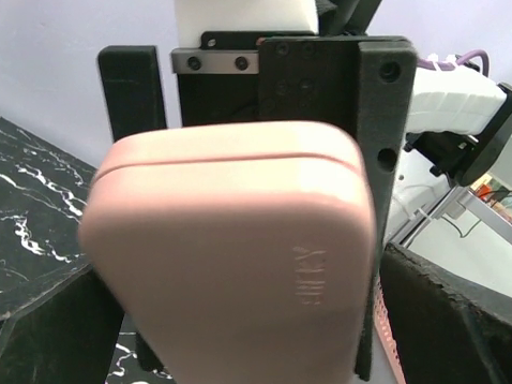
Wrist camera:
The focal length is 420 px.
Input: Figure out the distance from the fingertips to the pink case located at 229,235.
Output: 6.0 centimeters
